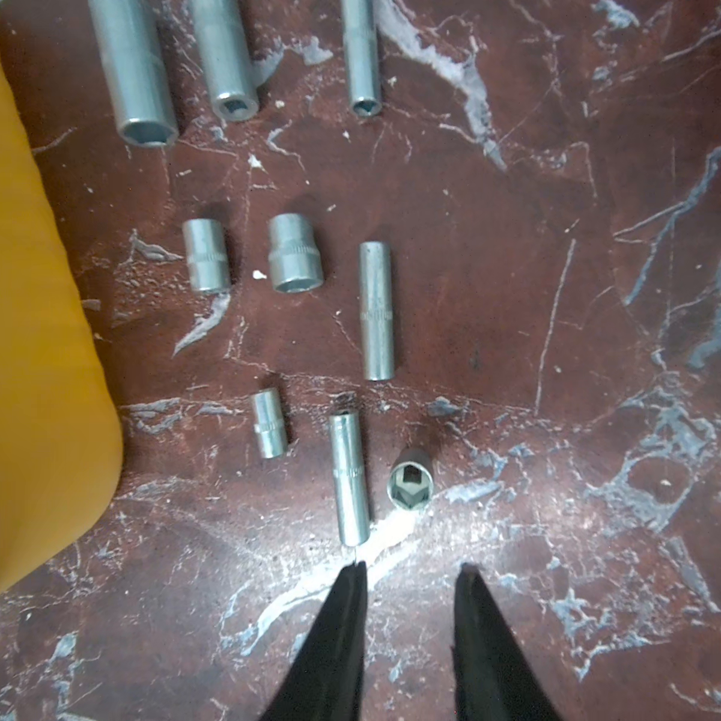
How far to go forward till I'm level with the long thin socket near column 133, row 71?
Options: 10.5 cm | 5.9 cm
10.5 cm
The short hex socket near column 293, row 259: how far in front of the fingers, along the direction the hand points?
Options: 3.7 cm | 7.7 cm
7.7 cm
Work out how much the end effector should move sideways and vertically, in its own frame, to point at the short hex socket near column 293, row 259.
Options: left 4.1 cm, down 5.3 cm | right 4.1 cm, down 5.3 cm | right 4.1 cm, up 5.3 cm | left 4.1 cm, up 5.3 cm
left 4.1 cm, up 5.3 cm
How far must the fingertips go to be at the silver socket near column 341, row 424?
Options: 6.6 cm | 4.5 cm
6.6 cm
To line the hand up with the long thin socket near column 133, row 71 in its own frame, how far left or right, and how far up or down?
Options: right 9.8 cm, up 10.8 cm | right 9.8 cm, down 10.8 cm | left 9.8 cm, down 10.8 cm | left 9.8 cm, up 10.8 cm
left 9.8 cm, up 10.8 cm
